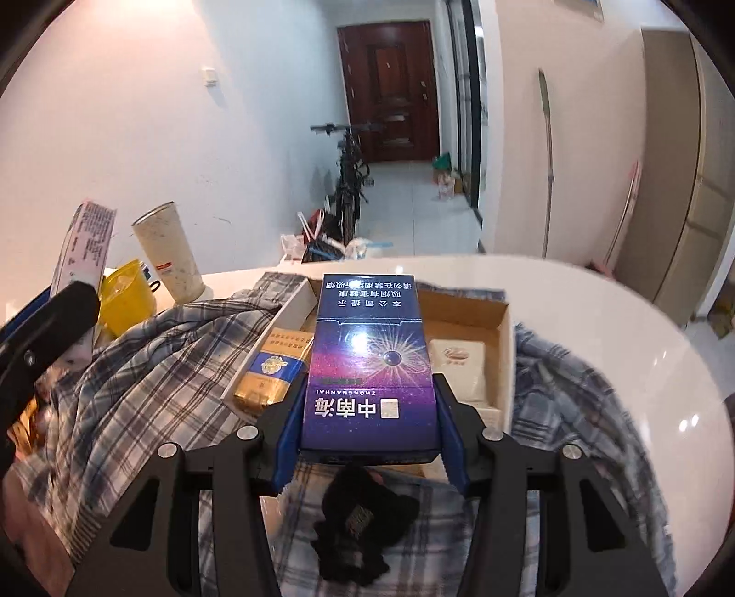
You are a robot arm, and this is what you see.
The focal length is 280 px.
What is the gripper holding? A blue-purple cigarette pack.
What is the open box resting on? The open box is resting on a plaid cloth on the table.
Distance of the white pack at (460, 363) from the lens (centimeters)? 23.5 cm.
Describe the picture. A gripper holds a blue-purple pack above an open box on a cloth-covered white table, with a bicycle and a brown door in the hallway behind.
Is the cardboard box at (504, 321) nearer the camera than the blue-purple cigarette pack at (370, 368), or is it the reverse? The blue-purple cigarette pack.
